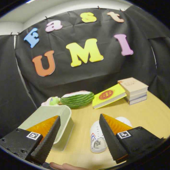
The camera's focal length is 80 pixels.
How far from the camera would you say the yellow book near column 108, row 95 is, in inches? The depth of the yellow book near column 108, row 95 is 22.4 inches.
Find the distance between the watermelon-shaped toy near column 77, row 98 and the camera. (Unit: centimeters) From where the picture was taken, the watermelon-shaped toy near column 77, row 98 is about 59.6 centimeters away.
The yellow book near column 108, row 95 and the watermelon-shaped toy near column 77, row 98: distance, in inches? Between the yellow book near column 108, row 95 and the watermelon-shaped toy near column 77, row 98, the distance is 9.6 inches.
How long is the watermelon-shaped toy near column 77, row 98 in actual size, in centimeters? The longest measurement of the watermelon-shaped toy near column 77, row 98 is around 28.7 centimeters.
